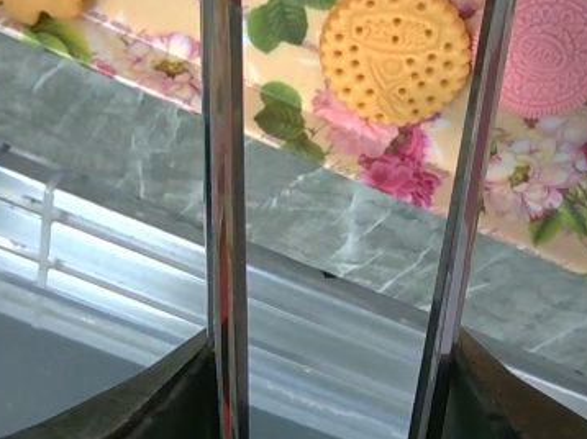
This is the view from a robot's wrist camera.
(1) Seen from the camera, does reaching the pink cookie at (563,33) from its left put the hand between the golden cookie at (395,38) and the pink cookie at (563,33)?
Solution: Yes
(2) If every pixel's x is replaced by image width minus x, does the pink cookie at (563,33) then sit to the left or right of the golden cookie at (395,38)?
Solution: Left
